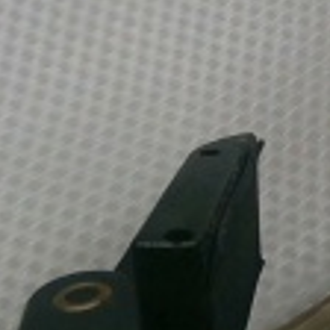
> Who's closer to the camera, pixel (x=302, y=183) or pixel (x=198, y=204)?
Pixel (x=198, y=204)
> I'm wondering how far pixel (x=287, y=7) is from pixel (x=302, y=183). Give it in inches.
2.1 inches
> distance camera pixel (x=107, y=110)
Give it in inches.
6.7 inches
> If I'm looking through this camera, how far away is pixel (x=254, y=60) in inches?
6.7 inches
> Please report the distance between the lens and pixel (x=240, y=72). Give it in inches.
6.7 inches
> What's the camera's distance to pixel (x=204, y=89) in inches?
6.7 inches
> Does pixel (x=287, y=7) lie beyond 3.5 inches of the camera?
Yes
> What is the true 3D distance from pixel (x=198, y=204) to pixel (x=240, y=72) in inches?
3.8 inches
